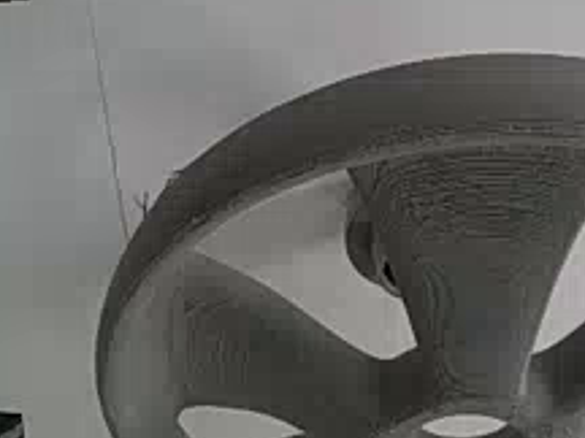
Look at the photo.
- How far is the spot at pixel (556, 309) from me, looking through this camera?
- 467mm
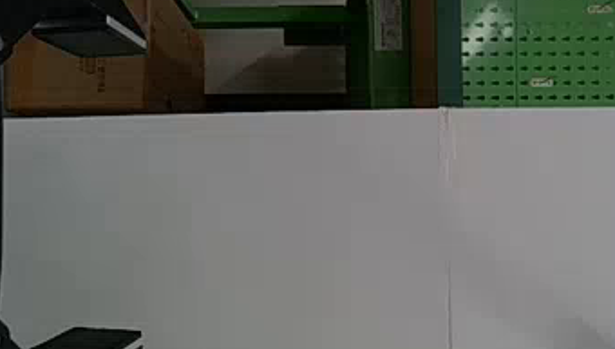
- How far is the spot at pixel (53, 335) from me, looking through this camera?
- 441mm
